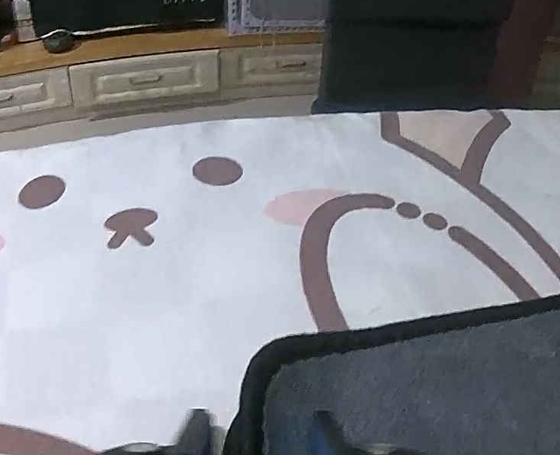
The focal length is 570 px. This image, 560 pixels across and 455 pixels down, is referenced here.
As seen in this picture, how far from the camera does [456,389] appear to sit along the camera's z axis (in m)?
0.179

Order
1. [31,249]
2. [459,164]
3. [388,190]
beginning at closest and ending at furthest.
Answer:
[31,249], [388,190], [459,164]

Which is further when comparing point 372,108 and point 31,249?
point 372,108

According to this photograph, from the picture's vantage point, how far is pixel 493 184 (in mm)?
294

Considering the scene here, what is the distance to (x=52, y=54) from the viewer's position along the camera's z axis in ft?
5.555

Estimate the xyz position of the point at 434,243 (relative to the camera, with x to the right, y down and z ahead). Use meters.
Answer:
(0.070, 0.006, 0.252)

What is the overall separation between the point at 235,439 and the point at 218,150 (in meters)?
0.176

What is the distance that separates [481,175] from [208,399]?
0.651ft

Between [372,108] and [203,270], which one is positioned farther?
[372,108]

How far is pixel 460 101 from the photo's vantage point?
1.094 meters

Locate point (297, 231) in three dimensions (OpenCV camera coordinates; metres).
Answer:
(0.008, 0.002, 0.253)

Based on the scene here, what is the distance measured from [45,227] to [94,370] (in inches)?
3.50

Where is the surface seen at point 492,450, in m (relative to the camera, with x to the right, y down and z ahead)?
(0.067, 0.068, 0.160)

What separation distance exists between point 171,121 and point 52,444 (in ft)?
5.668

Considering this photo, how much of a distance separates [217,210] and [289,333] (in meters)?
0.077

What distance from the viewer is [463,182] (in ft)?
0.959

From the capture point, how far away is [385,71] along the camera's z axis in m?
1.016

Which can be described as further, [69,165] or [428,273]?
[69,165]

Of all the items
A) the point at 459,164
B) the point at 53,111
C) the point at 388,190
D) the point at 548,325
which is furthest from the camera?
the point at 53,111

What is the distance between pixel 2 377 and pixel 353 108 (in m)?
0.934

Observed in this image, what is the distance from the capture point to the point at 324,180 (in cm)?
28.4

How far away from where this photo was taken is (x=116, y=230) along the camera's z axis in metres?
0.247

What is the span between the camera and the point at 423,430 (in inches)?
6.51
